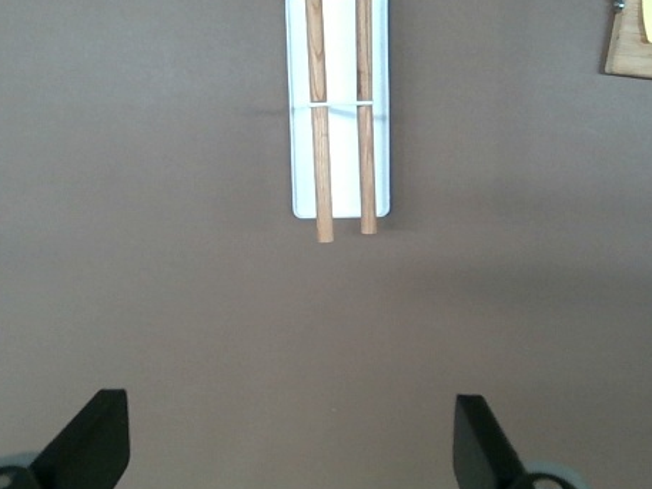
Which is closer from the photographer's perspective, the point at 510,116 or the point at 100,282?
the point at 510,116

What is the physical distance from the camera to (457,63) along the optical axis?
1.892 ft

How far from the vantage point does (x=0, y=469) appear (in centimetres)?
11.0

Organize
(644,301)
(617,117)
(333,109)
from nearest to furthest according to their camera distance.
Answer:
(333,109), (617,117), (644,301)

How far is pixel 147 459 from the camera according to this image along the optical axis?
692 millimetres

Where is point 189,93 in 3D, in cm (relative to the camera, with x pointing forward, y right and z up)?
(59.4, -14.9, 16.5)

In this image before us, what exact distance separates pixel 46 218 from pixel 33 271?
6.6 cm

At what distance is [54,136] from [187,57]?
0.573 ft

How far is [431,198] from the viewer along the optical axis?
60.9 cm

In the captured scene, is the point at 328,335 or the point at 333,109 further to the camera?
the point at 328,335

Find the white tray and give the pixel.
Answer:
(337, 104)

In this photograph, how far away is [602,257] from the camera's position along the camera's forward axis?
24.22 inches

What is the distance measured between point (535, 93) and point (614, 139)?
0.326 ft

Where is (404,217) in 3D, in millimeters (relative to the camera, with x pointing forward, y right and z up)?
(614, 87, 31)

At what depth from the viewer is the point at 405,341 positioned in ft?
2.117

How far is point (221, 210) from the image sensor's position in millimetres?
621

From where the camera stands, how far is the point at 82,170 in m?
0.617

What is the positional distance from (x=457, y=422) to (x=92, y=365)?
0.608 metres
